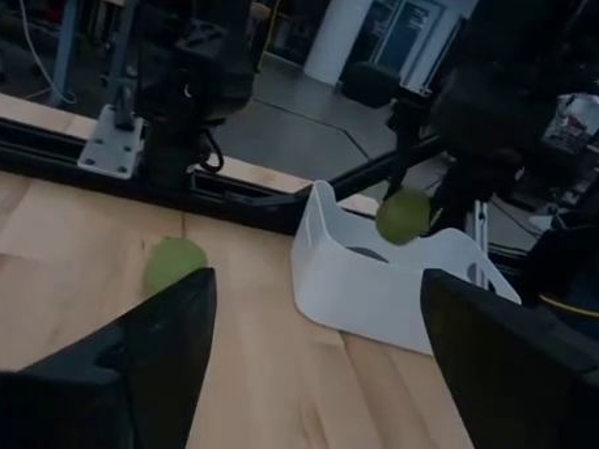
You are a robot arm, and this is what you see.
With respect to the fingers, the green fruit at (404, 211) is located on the right.
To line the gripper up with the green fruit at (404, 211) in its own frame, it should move 9.0 centimeters to the right and 6.4 centimeters down.
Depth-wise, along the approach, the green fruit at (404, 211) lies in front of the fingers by 24.8 centimeters.
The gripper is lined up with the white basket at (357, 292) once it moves 4.8 centimeters to the right and 12.3 centimeters down.
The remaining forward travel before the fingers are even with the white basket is 21.3 centimeters.
